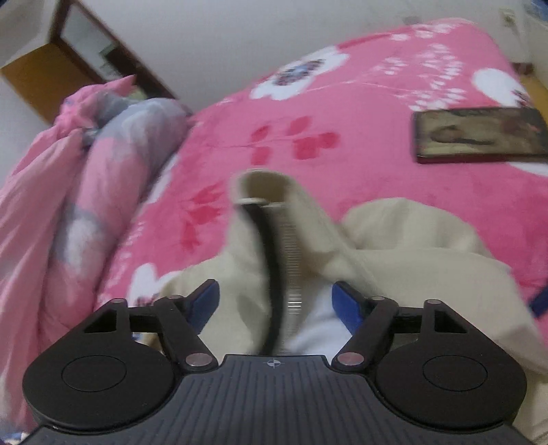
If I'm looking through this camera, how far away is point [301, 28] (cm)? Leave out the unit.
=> 100.7
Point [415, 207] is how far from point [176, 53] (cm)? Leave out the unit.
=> 182.5
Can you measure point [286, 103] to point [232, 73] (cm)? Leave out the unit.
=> 130.5
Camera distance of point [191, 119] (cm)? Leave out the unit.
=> 73.8
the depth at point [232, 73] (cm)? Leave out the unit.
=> 141.7
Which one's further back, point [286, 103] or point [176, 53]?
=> point [176, 53]
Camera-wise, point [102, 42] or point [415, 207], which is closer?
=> point [415, 207]
